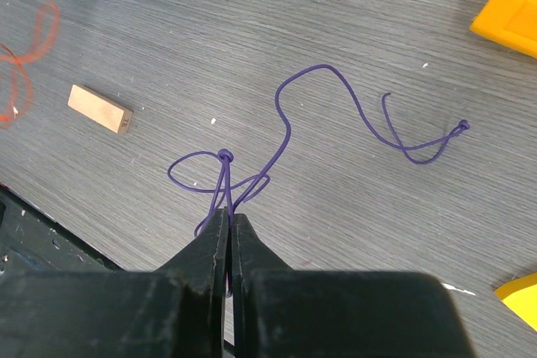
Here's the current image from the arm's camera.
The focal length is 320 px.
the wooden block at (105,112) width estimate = 1 in
